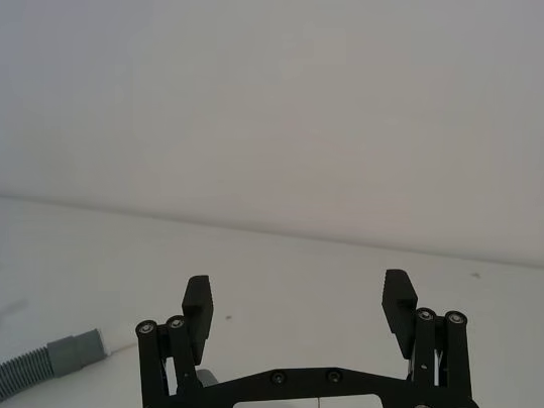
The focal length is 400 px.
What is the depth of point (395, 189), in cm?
44.1
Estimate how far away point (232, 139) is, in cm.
44.6
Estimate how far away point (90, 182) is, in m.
0.513
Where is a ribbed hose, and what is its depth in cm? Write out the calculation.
Position in the image: (9, 377)
Opposite edges: (18, 356), (33, 386)
Span in pixels = √((33 - 18)² + (386 - 356)²) = 34 px
True span ≈ 2.5 cm
Depth = focal length × true span / span in pixels = 400 × 2.5 / 34 = 29.4 cm
